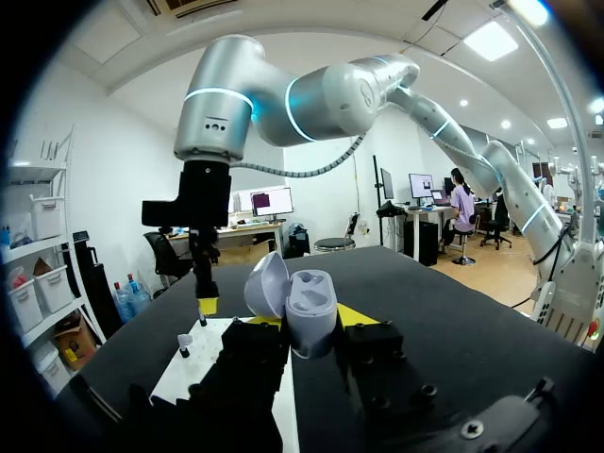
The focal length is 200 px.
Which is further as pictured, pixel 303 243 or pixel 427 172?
pixel 427 172

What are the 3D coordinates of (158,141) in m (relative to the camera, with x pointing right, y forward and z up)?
(-2.279, 2.079, 1.328)

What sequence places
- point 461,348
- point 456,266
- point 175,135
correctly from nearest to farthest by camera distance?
point 461,348
point 456,266
point 175,135

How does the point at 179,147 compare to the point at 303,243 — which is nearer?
the point at 179,147

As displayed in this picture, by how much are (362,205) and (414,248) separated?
3.469ft

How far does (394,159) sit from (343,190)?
1.016 meters

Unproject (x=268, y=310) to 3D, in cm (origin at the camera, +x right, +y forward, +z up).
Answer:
(-2.1, 9.1, -3.9)

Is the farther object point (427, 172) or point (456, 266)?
point (427, 172)

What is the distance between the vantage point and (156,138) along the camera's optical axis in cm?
201.8

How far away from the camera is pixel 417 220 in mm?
2148

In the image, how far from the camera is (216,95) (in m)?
0.164

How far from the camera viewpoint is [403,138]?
9.196ft

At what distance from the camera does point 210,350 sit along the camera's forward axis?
20.2 cm

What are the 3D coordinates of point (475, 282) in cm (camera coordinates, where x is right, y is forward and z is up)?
(158.4, 138.8, -50.6)

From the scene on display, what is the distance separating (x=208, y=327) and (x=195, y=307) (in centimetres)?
10.3

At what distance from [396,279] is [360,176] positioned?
272.2 cm

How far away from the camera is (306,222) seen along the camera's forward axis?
290.3 centimetres

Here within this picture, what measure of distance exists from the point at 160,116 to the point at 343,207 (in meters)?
3.125

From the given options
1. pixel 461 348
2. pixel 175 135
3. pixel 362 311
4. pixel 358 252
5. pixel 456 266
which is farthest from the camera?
pixel 175 135

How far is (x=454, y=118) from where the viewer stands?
2.727 metres

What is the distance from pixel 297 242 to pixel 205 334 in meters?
2.255

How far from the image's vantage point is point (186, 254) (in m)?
2.091

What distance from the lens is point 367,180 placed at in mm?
2892
